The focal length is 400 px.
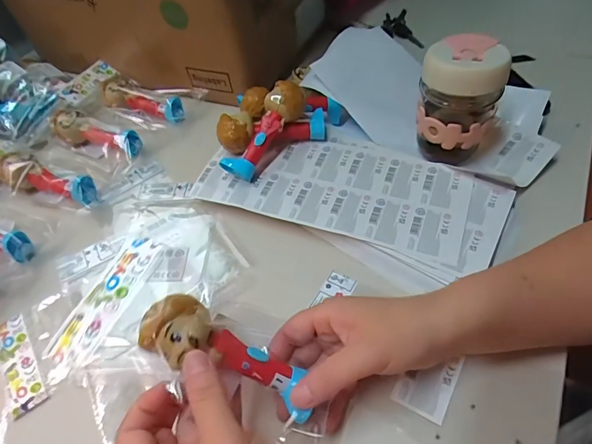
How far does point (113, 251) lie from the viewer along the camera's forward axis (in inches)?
16.92

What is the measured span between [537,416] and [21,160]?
57.5 centimetres

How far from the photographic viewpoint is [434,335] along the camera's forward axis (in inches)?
10.65

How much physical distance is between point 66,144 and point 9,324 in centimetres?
25.4

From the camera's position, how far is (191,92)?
0.574 metres

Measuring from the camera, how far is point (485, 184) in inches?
16.06

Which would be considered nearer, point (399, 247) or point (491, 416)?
point (491, 416)

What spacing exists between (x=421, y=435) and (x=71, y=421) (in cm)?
27.3

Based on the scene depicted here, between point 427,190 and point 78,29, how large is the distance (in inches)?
20.75

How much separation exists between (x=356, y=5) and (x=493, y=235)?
60.8 centimetres

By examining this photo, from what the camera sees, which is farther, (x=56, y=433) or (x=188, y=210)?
(x=188, y=210)

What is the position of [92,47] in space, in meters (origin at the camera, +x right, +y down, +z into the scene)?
(-0.298, -0.256, 0.588)

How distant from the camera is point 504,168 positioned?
0.432m

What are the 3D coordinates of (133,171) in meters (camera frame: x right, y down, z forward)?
(-0.203, -0.063, 0.501)

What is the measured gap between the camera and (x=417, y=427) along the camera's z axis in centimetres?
30.0

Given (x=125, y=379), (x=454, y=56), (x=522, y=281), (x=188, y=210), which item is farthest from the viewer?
(x=188, y=210)

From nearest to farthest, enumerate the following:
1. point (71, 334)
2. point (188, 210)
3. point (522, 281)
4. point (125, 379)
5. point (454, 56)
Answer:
point (71, 334), point (522, 281), point (125, 379), point (454, 56), point (188, 210)

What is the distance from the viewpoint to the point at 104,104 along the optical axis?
553 millimetres

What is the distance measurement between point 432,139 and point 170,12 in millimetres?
339

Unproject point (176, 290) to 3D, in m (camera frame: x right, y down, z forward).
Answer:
(-0.117, 0.067, 0.394)

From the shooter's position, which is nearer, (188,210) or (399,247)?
(399,247)

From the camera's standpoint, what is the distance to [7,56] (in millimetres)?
608

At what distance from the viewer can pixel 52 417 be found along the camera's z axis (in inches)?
12.74
